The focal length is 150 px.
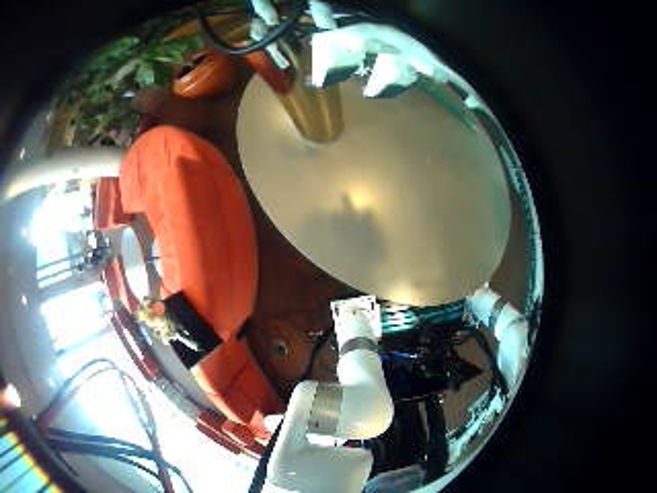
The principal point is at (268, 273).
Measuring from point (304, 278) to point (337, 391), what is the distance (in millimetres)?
940

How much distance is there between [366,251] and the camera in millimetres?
289

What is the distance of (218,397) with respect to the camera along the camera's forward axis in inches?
39.64

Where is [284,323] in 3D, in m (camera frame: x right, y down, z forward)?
(0.141, 0.430, 1.264)

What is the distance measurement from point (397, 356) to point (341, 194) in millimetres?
517

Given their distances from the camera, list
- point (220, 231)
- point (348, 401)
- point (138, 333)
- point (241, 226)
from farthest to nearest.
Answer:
point (138, 333) > point (241, 226) > point (220, 231) > point (348, 401)

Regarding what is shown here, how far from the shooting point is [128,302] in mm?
1892

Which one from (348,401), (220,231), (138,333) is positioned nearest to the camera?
(348,401)

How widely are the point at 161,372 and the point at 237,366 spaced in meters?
3.614

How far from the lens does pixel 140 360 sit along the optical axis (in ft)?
9.092

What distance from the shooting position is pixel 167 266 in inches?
45.89

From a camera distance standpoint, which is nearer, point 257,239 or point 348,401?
point 348,401

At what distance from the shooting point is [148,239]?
1394 millimetres

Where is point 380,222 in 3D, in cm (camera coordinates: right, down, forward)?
(23.1, -10.3, 26.1)

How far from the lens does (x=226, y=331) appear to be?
37.28 inches

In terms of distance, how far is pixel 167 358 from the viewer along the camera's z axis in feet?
8.411

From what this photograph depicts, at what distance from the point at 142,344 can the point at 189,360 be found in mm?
3663

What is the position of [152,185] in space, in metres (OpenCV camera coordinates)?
(-1.012, -0.771, 1.034)

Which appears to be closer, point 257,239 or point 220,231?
point 220,231

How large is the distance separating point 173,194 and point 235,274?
556 mm

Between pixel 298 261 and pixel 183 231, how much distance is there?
760mm

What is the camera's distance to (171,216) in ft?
2.232

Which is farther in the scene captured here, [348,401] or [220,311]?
[220,311]
